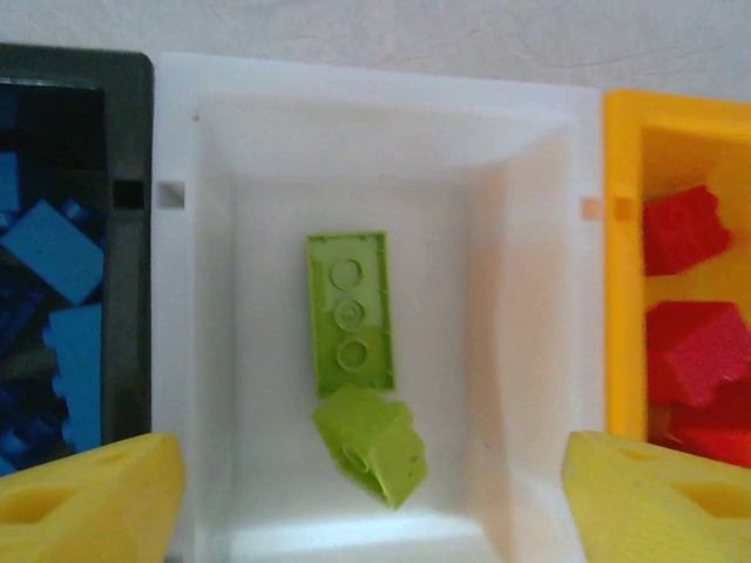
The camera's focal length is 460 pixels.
the small tilted brick width ... 4.6 cm.
lens-to-white bin at (518,292) distance ... 15.8 cm.
measured depth of the small tilted brick ... 14.7 cm.
the black bin at (123,69) distance from lens ... 10.8 cm.
